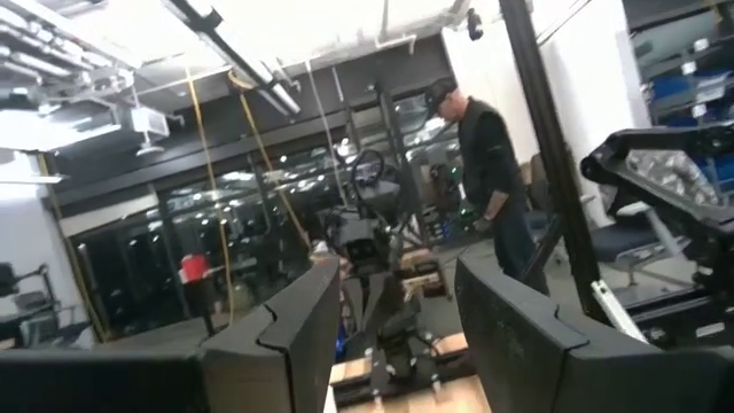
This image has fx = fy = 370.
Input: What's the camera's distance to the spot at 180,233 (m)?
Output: 4.47
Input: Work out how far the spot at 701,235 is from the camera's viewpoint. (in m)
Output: 0.67
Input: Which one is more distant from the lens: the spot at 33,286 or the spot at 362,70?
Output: spot at 362,70
